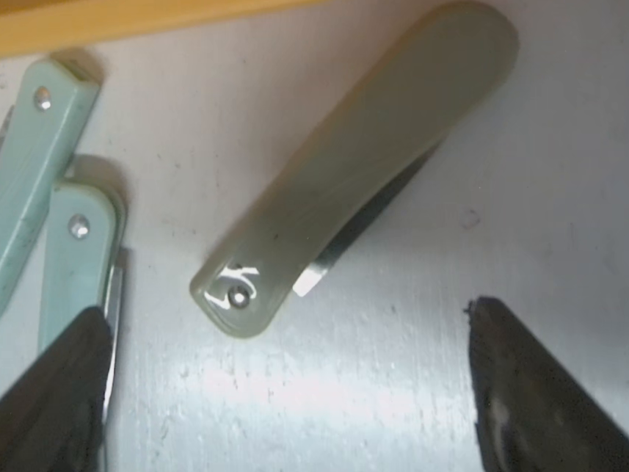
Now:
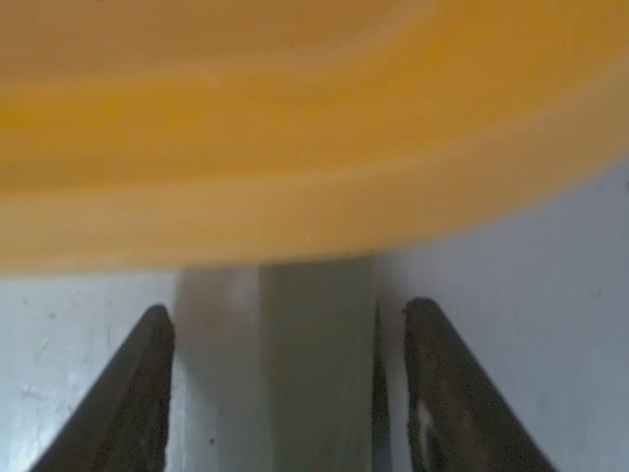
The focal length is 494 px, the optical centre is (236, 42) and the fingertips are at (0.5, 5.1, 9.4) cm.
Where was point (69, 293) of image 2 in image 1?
[187, 148]
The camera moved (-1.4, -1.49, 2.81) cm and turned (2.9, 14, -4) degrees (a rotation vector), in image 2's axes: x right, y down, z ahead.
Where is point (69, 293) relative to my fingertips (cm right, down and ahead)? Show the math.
In image 1: (187, 148)
Lens distortion: small
Corrected for the turn = (187, 148) rotated by (-2.9, -14, 4) degrees = (49, 173)
Disparity in y = 173 − 293 = -120 px
Pixels from centre = 173 − 42 = 131 px
Depth = (focal length × move down − pixels from centre × move ahead) ÷ disparity = (494 × (-1.49) − 131 × 2.81) ÷ (-120) = (-736.06 − 368.11) ÷ (-120) = -1104.17 ÷ (-120) = 9.2 cm
Right of the camera ≈ -3.1 cm
Down from the camera ≈ 4.3 cm
Offset = (right, down, depth) − fingertips = (-3.1, 4.3, 9.2) − (0.5, 5.1, 9.4) = (-3.6, -0.8, -0.2) cm
Between the fingers? maybe
